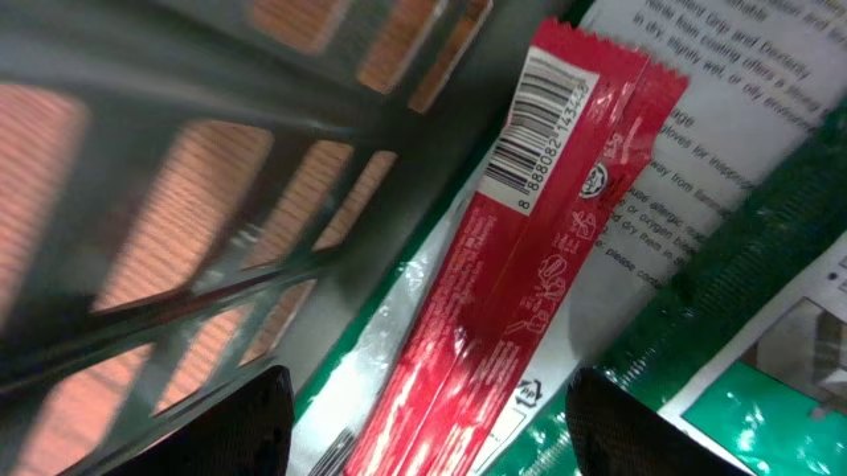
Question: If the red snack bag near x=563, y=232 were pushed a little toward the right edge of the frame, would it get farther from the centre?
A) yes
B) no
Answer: A

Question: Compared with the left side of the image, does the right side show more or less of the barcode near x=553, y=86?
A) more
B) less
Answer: A

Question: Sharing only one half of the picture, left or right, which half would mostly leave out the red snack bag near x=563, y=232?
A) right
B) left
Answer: B

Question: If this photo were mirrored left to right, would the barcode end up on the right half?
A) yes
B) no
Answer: B

